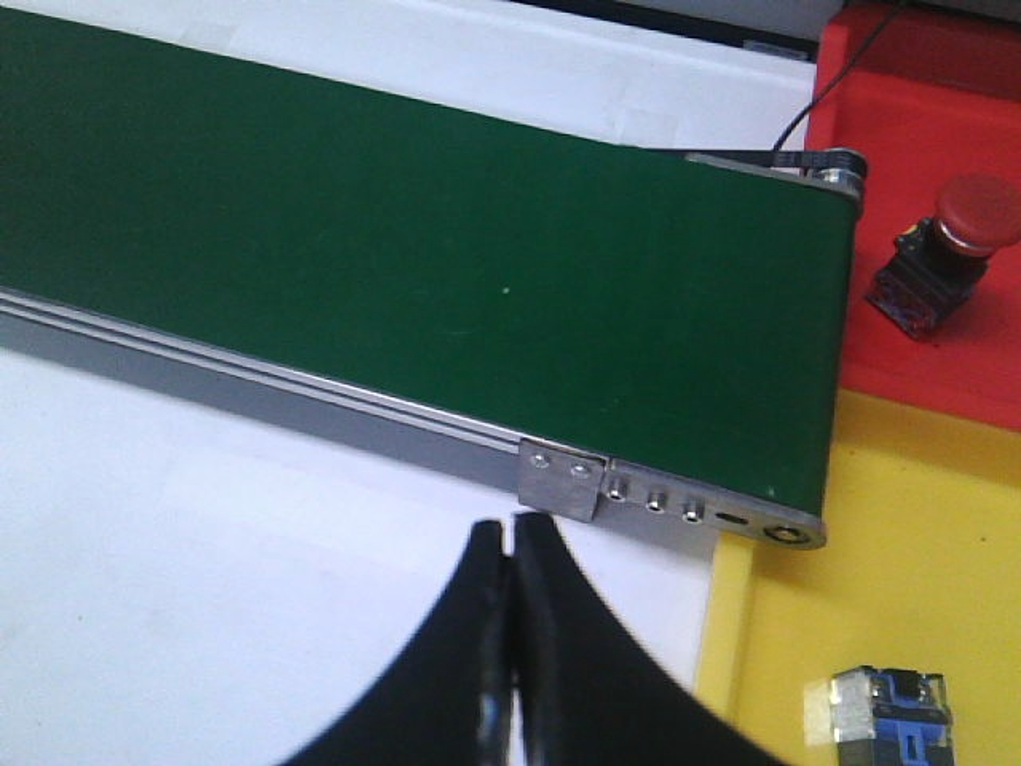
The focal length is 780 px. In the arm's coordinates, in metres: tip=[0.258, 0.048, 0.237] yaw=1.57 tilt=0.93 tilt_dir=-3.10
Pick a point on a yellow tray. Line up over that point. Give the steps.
Yellow tray: at (913, 586)
Going straight down, the gripper lands at: (556, 755)
Error right in the image ≈ 0.152 m
Error up in the image ≈ 0.058 m
Image right, in the arm's axes = (cos(yaw), sin(yaw)) = (cos(1.57), sin(1.57)) = (0.001, 1.000)
Image up, in the arm's axes = (-sin(yaw), cos(yaw)) = (-1.000, 0.001)
Move = error right × image right + error up × image up = 0.152 × (0.001, 1.000) + 0.058 × (-1.000, 0.001) = (-0.058, 0.152) m
Target = tip + move = (0.258, 0.048) + (-0.058, 0.152) = (0.200, 0.200) m
Length of the move = √((-0.058)² + 0.152²) = 0.163 m
Lined up to begin with (within 0.02 m)? 0.163 ≥ 0.02, so no
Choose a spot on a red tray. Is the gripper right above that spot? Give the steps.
Red tray: at (927, 104)
Going straight down, the gripper lands at: (556, 755)
Error right in the image ≈ 0.232 m
Error up in the image ≈ 0.326 m
Image right, in the arm's axes = (cos(yaw), sin(yaw)) = (cos(1.57), sin(1.57)) = (0.001, 1.000)
Image up, in the arm's axes = (-sin(yaw), cos(yaw)) = (-1.000, 0.001)
Move = error right × image right + error up × image up = 0.232 × (0.001, 1.000) + 0.326 × (-1.000, 0.001) = (-0.326, 0.232) m
Target = tip + move = (0.258, 0.048) + (-0.326, 0.232) = (-0.068, 0.280) m
Length of the move = √((-0.326)² + 0.232²) = 0.400 m
Lined up (within 0.02 m)? 0.400 ≥ 0.02, so no
